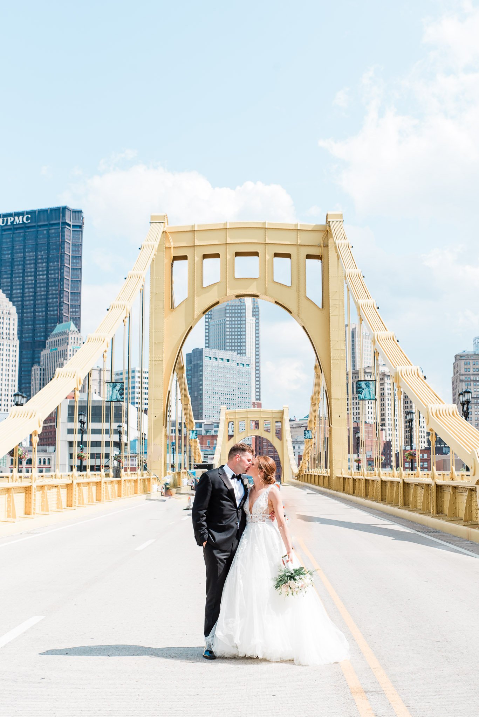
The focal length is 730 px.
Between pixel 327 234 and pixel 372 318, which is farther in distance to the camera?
pixel 327 234

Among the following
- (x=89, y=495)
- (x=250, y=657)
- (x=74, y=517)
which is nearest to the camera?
(x=250, y=657)

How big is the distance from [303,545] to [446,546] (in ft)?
8.74

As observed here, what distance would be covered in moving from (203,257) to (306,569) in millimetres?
38140

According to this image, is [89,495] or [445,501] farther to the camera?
[89,495]

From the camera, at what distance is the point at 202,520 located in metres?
5.88

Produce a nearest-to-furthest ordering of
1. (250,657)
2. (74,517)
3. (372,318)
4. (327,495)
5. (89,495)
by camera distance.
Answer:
(250,657) < (74,517) < (89,495) < (372,318) < (327,495)

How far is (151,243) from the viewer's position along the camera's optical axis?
40156mm

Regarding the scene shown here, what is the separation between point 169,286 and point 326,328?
9381 millimetres

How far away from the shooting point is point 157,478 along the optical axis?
38.5 metres

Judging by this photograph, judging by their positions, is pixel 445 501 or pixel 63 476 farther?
pixel 63 476

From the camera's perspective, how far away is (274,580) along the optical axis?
5.68 m

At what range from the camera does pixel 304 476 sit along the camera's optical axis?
68.4 m

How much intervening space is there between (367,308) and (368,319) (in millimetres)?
1183

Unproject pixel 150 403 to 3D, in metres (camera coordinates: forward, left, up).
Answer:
(39.75, 4.82, -2.44)

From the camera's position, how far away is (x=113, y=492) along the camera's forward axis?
2981 centimetres

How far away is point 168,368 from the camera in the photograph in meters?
41.3

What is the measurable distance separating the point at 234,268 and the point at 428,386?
22.5 meters

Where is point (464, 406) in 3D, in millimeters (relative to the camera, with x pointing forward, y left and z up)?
(26656, -8163, -1738)

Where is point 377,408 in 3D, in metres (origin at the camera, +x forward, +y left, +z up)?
(29.47, -5.56, -2.01)

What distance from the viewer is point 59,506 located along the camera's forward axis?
71.7 feet

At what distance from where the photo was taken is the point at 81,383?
25.0 m

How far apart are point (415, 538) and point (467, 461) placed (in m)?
1.94
